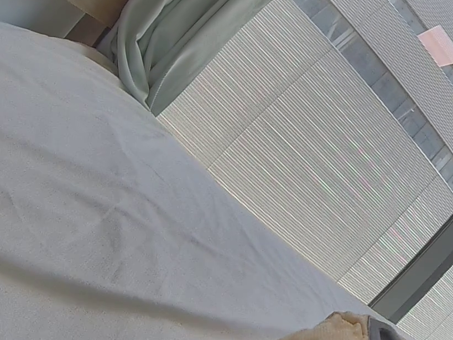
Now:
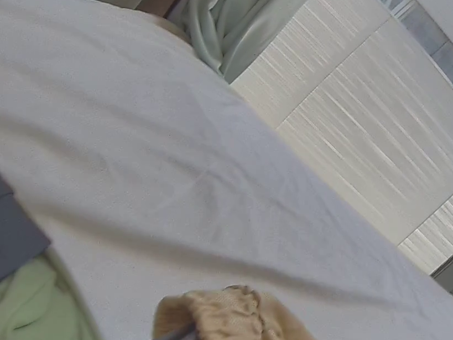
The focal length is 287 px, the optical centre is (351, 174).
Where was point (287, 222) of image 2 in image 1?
[202, 257]
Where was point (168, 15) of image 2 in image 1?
[97, 45]
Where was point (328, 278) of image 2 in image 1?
[243, 314]
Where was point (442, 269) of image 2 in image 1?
[384, 292]
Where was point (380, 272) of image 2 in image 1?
[309, 304]
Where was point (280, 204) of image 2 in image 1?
[196, 239]
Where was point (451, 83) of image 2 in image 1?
[382, 112]
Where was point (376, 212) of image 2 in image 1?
[313, 242]
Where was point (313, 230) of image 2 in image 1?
[232, 265]
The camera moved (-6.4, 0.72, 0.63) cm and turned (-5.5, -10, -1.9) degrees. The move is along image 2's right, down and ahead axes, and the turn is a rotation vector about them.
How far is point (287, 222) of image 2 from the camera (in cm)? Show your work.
In image 1: (202, 257)
Lens distortion: too large to triangulate
Estimated depth: about 49.1 cm
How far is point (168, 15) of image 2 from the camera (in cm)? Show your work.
In image 1: (97, 45)
Lens distortion: too large to triangulate
Estimated depth: about 75.3 cm
